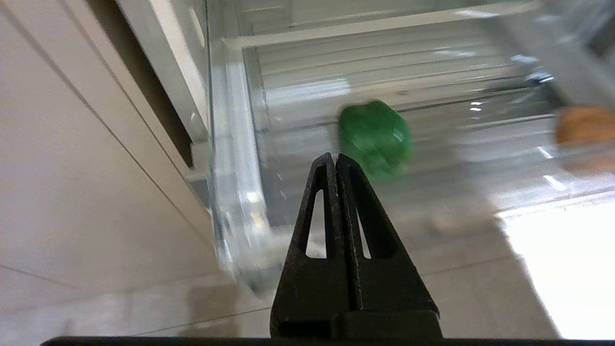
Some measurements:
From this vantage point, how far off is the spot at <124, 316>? 103.8 cm.
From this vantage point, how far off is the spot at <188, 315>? 102.5 cm.
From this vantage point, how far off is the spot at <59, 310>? 107.1 cm.
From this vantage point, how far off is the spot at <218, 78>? 34.6 cm.
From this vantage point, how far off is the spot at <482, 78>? 44.5 cm.
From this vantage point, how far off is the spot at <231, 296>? 104.4 cm.
